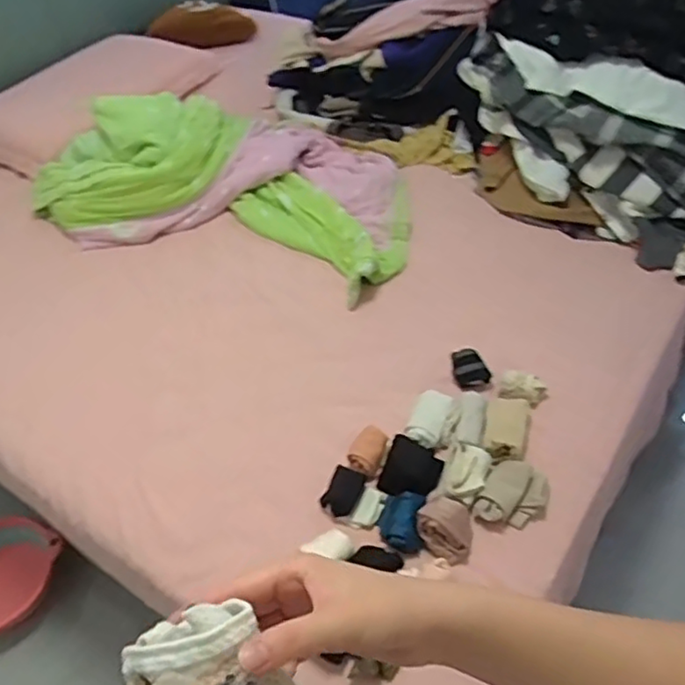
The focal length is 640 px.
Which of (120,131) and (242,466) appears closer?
(242,466)

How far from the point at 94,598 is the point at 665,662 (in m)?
1.466

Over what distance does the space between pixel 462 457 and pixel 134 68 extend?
5.228 ft

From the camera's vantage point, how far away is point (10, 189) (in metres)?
1.678

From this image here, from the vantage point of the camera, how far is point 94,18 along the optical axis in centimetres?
211.5

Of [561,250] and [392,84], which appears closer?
[561,250]

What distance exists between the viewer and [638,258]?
1333 millimetres

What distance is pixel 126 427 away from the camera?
41.89 inches

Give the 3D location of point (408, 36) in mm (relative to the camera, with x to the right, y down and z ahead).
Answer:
(181, -833, 1730)

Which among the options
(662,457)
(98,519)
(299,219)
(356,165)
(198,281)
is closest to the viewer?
(98,519)

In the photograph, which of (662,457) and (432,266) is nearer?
(432,266)

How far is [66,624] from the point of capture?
59.10 inches

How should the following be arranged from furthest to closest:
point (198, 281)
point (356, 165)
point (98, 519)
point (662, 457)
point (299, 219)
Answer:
point (662, 457), point (356, 165), point (299, 219), point (198, 281), point (98, 519)

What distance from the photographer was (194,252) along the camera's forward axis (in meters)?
1.393

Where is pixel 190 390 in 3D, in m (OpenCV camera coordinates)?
(-0.267, 0.084, 1.114)

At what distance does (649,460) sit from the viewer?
5.859 feet

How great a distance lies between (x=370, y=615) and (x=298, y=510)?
666 mm

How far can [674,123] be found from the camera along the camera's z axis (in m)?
1.192

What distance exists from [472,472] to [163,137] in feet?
3.339

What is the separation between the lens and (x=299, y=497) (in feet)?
3.231

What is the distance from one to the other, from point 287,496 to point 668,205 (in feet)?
3.010

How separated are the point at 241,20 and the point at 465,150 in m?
1.151

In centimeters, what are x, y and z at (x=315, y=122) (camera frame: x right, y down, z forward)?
(-7.1, -58.6, 169.3)
